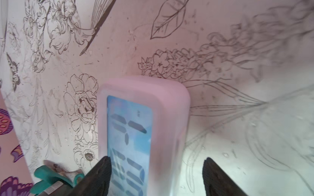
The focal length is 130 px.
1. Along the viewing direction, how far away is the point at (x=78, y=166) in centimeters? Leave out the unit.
24.5
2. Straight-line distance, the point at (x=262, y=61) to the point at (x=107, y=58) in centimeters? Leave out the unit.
15.4
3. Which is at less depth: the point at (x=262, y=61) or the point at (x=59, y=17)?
point at (x=262, y=61)
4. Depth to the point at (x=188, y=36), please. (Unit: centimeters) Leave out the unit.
11.0
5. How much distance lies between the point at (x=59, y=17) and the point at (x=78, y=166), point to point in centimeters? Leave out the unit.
23.9
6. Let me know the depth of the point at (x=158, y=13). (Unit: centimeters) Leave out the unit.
11.7
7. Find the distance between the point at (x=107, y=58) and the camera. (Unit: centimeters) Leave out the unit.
15.7
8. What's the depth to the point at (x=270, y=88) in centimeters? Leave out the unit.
9.3
